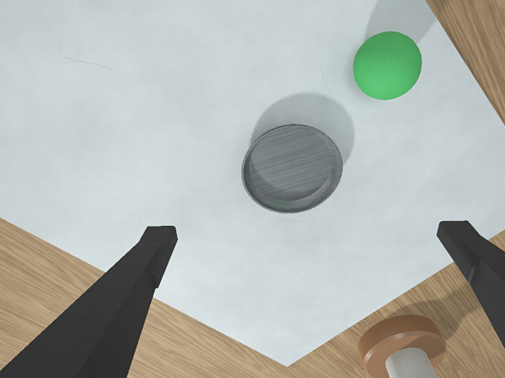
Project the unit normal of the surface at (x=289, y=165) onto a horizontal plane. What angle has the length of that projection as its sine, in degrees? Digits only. 0
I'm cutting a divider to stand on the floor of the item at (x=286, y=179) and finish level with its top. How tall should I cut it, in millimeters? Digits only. 9
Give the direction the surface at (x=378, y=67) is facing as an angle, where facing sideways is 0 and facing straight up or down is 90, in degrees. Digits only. 53
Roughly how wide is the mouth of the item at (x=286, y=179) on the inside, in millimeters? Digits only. 69
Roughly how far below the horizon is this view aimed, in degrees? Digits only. 57
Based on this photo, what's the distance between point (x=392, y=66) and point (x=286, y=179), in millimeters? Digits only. 109
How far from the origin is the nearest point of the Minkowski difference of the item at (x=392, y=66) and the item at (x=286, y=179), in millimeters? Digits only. 36
